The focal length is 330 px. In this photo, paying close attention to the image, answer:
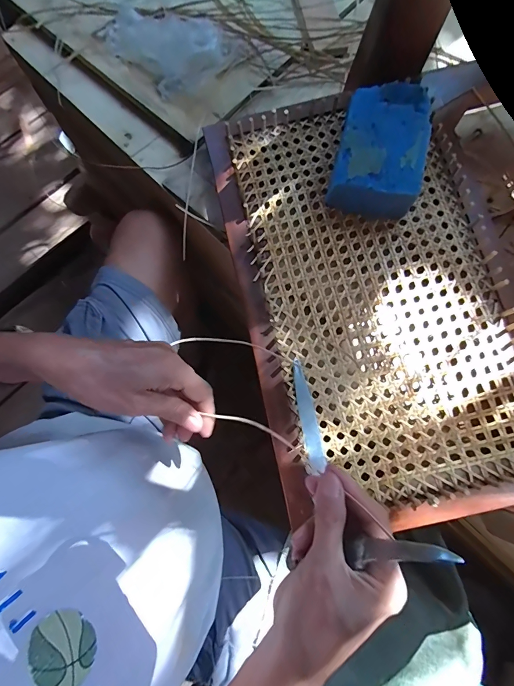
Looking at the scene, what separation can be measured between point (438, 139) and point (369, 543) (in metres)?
0.43

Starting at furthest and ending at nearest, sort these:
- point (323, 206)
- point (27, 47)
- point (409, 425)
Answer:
point (27, 47) → point (323, 206) → point (409, 425)

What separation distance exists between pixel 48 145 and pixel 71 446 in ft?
3.81

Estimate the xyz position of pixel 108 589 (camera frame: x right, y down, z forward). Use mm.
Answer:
(-103, 172, 230)

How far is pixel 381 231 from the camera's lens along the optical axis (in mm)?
385

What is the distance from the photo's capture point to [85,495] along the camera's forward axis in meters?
0.28

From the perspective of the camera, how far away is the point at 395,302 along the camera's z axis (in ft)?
1.20

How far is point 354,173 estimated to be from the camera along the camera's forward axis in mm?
343

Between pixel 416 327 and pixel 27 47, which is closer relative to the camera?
pixel 416 327

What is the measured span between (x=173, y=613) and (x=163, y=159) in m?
0.54

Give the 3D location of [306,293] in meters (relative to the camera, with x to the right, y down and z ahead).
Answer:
(0.055, -0.056, 0.374)

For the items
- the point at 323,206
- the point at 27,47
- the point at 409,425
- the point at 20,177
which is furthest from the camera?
the point at 20,177

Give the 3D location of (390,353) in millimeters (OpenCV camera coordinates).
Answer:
(144, 11, 355)

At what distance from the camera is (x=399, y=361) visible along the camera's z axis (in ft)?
1.16

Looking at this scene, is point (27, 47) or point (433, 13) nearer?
point (433, 13)

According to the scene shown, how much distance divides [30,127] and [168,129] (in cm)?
98.3

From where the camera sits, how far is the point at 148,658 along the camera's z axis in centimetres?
24.0

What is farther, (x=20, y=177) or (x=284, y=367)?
(x=20, y=177)

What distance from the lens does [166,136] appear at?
474 mm

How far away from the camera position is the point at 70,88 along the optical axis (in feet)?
1.57

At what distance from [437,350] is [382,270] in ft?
0.34

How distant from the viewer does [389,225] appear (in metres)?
0.39

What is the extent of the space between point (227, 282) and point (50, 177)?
0.89 m
